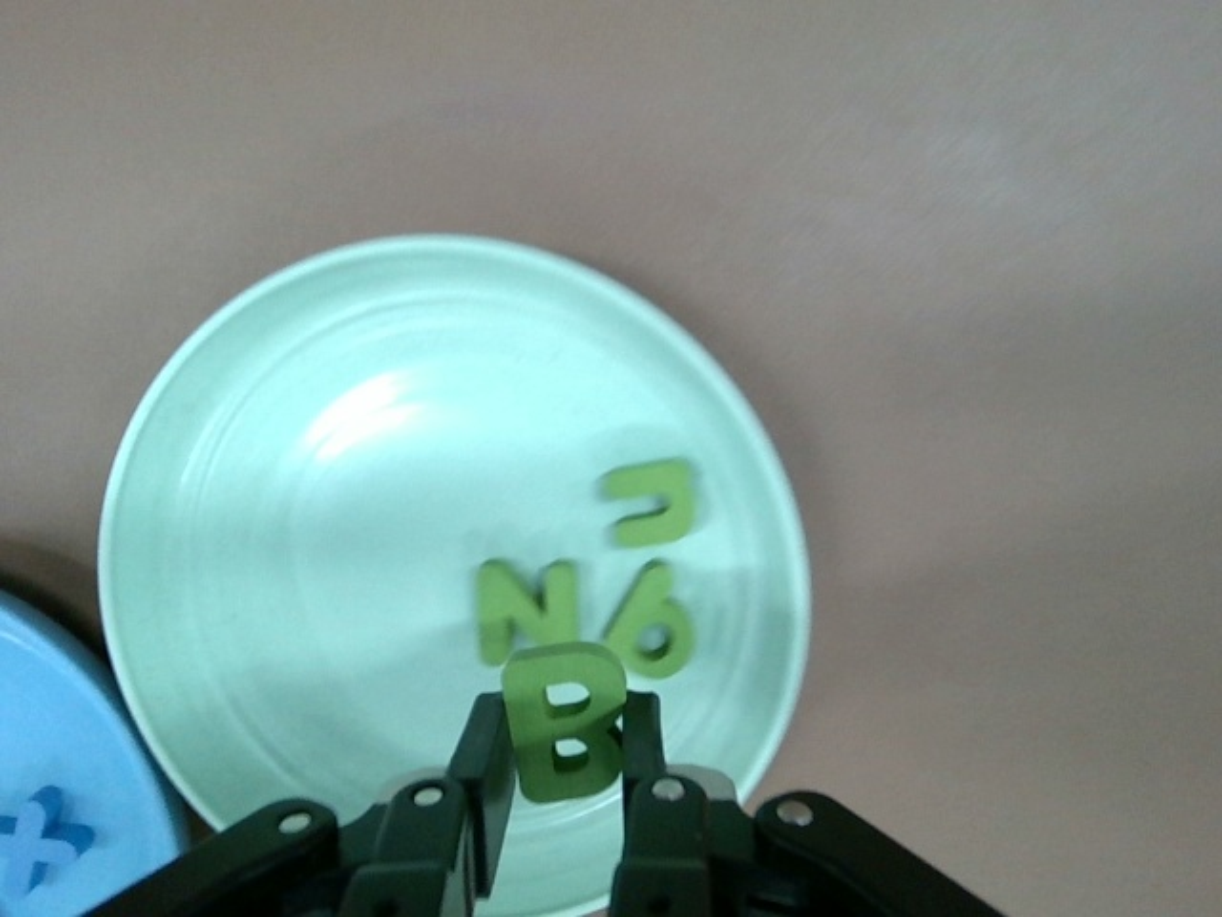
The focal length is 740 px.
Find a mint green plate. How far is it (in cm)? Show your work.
Pixel: (405, 411)
Edge pixels: (100, 546), (793, 500)
Apparent span = sqrt((793 - 100)**2 + (546 - 500)**2) = 695 px
Physical span ~ 19.3 cm
Distance from the camera = focal length * physical span / apparent span = 740 * 19.3 / 695 = 20.5 cm
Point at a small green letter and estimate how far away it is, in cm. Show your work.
Pixel: (566, 740)
Edge pixels: (557, 646), (582, 795)
Apparent span = sqrt((582 - 557)**2 + (795 - 646)**2) = 151 px
Physical span ~ 3.1 cm
Distance from the camera = focal length * physical span / apparent span = 740 * 3.1 / 151 = 15.2 cm
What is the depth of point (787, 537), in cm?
19.5
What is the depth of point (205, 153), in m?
0.217
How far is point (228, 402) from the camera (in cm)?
21.3
